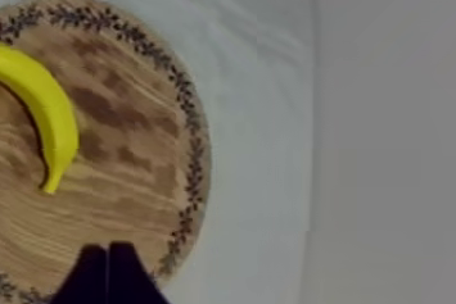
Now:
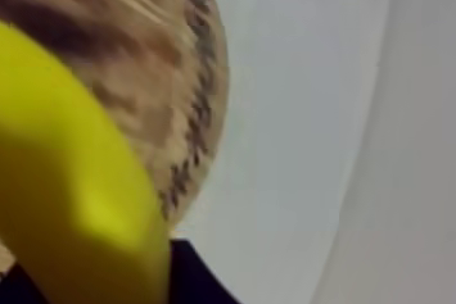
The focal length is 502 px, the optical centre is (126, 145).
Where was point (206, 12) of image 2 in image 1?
[191, 97]
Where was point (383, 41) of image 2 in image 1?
[314, 118]
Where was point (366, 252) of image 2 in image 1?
[331, 281]
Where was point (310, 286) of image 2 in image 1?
out of view
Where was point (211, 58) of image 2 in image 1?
[197, 129]
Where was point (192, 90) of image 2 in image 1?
[187, 153]
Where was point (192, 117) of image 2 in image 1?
[188, 173]
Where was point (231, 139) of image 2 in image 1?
[216, 192]
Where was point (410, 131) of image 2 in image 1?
[346, 179]
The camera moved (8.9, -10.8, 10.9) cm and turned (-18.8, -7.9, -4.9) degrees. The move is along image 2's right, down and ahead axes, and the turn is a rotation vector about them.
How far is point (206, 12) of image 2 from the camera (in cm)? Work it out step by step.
In image 1: (191, 97)
Lens distortion: too large to triangulate
Depth ≈ 35.5 cm
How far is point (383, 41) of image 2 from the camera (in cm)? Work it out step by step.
In image 1: (314, 118)
Lens distortion: too large to triangulate
Depth ≈ 47.4 cm
